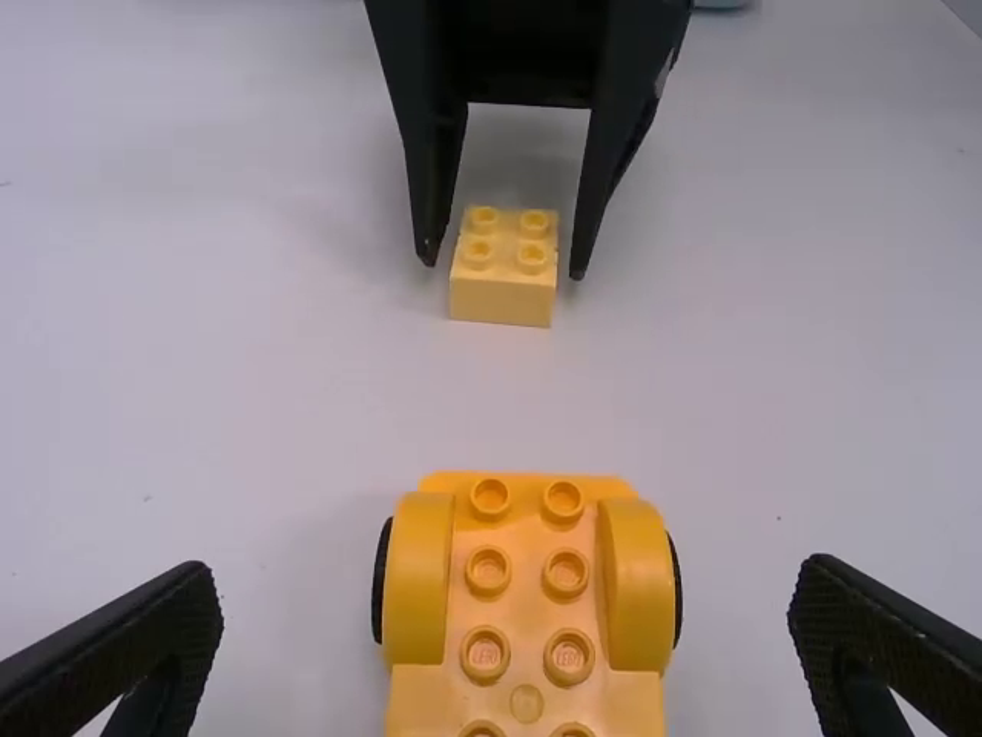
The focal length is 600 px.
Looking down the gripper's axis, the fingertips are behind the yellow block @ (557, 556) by 2.5 cm.
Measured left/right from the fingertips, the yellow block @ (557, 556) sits 1.1 cm right.
